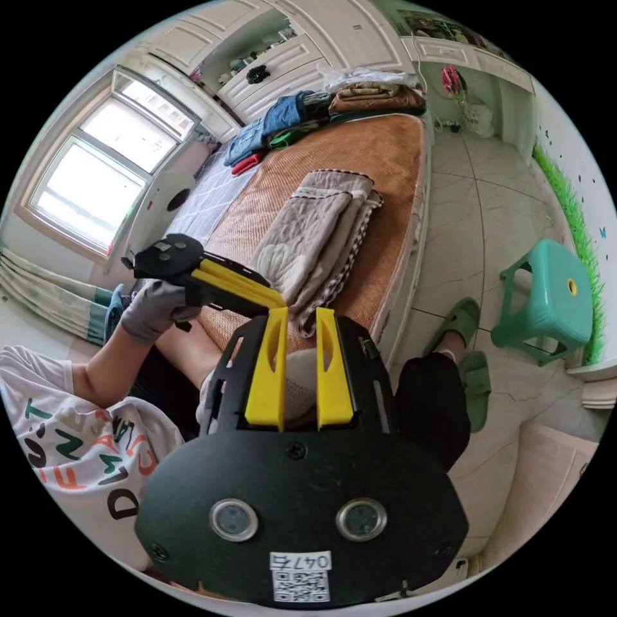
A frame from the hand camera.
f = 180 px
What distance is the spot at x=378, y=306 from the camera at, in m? 0.233 metres
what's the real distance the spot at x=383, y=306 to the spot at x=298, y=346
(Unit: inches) 5.4 inches
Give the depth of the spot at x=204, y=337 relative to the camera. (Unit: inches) 15.2 inches
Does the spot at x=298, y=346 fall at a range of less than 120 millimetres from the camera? No
